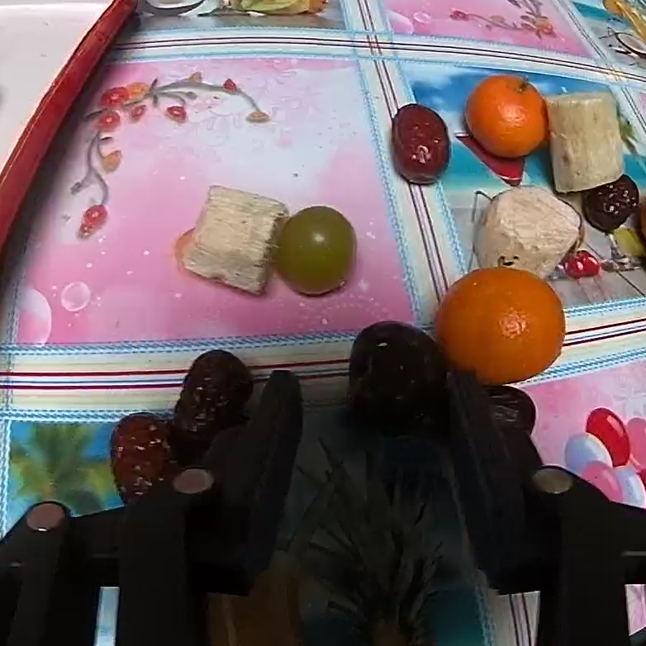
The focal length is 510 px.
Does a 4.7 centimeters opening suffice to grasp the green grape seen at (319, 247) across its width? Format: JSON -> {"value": true}
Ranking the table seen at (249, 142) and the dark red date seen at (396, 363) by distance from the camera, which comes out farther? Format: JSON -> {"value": "table"}
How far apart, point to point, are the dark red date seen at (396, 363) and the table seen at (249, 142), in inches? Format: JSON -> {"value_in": 4.1}
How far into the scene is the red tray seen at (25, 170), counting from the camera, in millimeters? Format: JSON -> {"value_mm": 130}
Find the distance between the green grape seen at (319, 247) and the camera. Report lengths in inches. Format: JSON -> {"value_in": 5.4}
